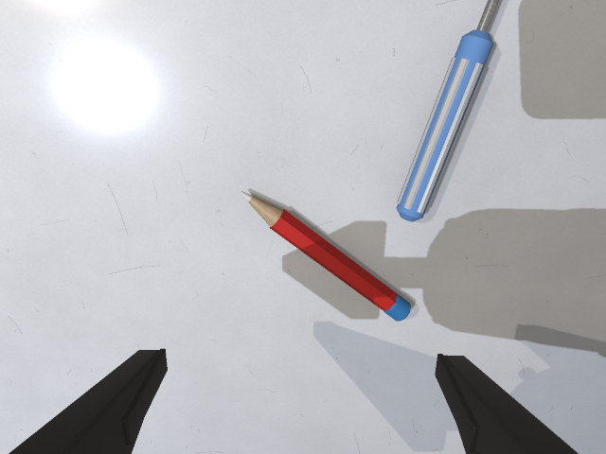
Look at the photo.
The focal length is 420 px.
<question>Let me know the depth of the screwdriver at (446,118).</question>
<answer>about 14.6 centimeters</answer>
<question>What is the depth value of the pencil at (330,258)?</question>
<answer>about 16.5 centimeters</answer>
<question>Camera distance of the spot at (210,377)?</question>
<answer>about 19.4 centimeters</answer>
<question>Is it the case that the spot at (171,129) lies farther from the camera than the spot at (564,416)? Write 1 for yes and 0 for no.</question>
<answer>0</answer>
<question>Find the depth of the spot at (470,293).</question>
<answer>about 18.2 centimeters</answer>
